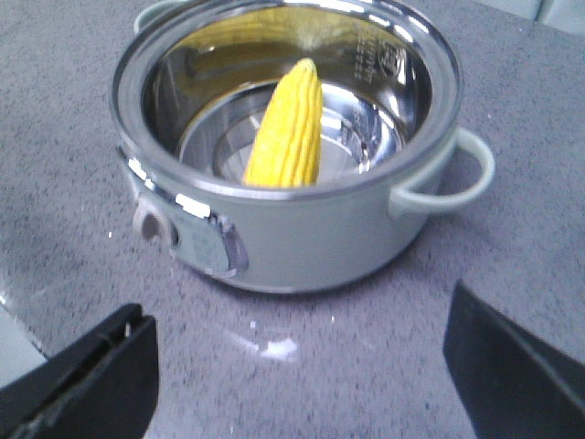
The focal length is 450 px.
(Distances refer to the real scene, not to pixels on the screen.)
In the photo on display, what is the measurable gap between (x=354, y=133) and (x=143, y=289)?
0.728 feet

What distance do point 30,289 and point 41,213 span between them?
0.078 m

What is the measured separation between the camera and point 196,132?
1.266 feet

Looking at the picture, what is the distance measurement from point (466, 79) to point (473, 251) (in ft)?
0.752

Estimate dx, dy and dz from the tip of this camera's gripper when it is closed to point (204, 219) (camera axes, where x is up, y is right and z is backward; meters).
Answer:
(0.026, -0.053, -0.146)

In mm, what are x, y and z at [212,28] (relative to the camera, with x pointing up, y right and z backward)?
(147, -63, -371)

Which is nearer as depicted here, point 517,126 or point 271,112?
point 271,112

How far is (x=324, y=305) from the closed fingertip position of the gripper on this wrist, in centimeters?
23.8

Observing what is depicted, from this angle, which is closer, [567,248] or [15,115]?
[567,248]

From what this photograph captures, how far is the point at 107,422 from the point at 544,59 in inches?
23.06

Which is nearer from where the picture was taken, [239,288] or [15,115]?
[239,288]

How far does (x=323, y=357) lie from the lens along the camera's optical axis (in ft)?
1.068

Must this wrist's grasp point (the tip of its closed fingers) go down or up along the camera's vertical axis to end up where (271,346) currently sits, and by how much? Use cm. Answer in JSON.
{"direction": "down", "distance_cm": 6.9}

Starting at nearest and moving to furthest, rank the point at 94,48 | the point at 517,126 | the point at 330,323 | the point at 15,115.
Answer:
the point at 330,323, the point at 517,126, the point at 15,115, the point at 94,48

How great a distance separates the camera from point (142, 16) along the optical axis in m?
0.383

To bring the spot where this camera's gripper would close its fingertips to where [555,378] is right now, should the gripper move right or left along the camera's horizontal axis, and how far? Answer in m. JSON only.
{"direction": "right", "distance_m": 0.041}

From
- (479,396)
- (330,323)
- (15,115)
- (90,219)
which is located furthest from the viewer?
(15,115)

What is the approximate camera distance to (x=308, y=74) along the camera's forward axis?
388 millimetres

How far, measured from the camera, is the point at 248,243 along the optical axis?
0.902 feet

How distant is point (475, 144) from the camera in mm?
280

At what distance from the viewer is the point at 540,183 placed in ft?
1.364

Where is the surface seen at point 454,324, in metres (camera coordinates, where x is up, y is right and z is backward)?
(-0.028, 0.040, -0.110)

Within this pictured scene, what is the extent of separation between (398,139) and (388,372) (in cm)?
18.0

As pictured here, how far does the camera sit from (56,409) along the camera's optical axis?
73 mm

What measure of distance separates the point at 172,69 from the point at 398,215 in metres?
0.210

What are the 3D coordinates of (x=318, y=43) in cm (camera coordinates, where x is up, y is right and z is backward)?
(14.5, 2.5, -39.5)

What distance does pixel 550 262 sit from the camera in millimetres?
366
